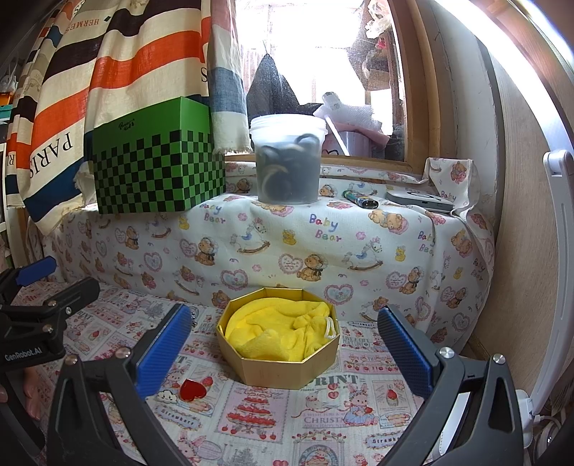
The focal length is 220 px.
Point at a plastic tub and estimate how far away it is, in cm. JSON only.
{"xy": [287, 141], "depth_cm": 22.0}
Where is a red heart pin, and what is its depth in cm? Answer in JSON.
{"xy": [190, 390], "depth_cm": 15.2}
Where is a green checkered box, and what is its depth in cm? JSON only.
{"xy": [154, 161], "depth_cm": 20.4}
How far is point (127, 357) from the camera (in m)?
0.058
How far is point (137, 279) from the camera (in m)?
0.293
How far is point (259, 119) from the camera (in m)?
0.219
